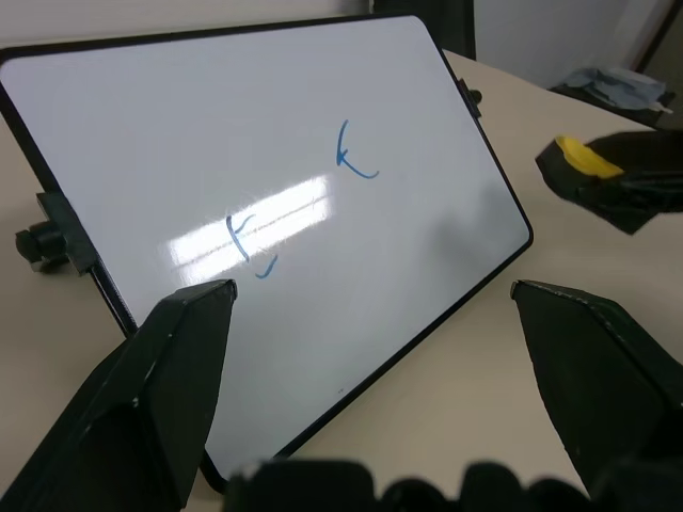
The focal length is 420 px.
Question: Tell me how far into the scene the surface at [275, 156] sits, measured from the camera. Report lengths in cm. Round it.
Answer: 22 centimetres.

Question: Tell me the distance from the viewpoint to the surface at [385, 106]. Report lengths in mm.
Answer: 275 millimetres.

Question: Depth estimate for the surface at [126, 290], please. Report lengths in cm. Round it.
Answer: 17 centimetres.

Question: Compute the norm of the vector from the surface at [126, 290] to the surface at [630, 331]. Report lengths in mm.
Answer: 165 millimetres.

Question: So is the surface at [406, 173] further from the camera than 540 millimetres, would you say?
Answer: No.

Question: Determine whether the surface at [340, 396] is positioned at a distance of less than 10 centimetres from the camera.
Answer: No.

